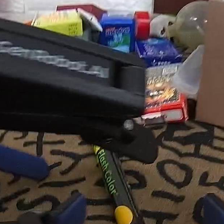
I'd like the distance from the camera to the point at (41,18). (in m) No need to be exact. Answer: Estimated at 0.38 m.
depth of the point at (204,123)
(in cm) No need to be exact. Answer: 25 cm from the camera.
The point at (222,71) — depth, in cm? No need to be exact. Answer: Depth: 21 cm.
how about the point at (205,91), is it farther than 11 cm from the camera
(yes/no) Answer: yes
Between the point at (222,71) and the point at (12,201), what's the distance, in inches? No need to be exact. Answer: They're about 8 in apart.
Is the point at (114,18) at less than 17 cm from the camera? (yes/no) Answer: no
